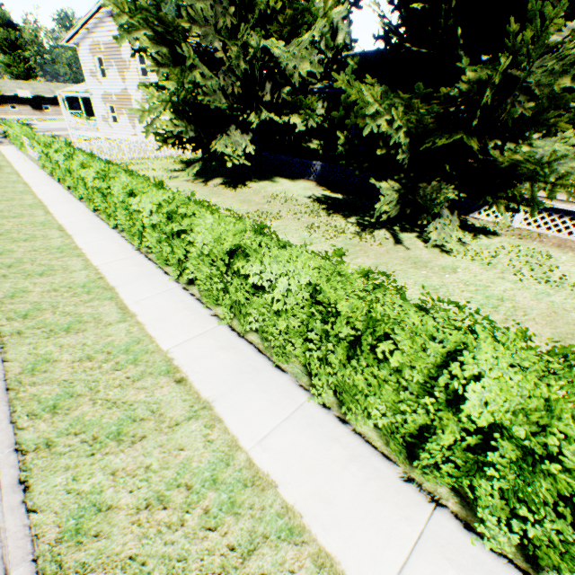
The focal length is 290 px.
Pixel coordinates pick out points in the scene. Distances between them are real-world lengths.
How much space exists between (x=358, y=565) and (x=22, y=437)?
13.1 feet

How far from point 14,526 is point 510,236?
44.0 feet

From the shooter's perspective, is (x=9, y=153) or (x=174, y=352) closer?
(x=174, y=352)

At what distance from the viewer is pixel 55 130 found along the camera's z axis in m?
41.8

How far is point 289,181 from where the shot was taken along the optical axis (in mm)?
16766

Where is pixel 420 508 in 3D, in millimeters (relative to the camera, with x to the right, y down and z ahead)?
(1367, 2275, 2965)

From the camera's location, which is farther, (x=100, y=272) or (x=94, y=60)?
(x=94, y=60)

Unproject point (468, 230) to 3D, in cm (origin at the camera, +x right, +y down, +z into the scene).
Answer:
(664, -209, 1054)

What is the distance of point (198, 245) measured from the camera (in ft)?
16.2

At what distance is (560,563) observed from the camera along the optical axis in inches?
90.7

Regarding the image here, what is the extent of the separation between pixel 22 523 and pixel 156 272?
5.01 metres

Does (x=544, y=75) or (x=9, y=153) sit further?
(x=9, y=153)

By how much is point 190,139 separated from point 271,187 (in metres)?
4.61

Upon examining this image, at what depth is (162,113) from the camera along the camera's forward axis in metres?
12.9

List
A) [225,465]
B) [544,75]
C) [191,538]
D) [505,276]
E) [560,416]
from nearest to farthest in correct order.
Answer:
[560,416] → [191,538] → [225,465] → [544,75] → [505,276]

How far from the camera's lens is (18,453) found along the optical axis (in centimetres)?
330

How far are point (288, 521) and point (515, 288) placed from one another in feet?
24.0

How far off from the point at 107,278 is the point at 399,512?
23.0ft

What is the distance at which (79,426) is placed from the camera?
11.8 ft

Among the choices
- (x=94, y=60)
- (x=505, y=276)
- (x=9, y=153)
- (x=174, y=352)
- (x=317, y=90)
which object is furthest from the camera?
(x=94, y=60)

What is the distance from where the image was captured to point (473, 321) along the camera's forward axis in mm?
3064

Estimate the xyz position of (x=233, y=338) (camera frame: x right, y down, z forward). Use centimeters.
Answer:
(-96, 90, 507)

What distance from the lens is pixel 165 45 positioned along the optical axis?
473 inches
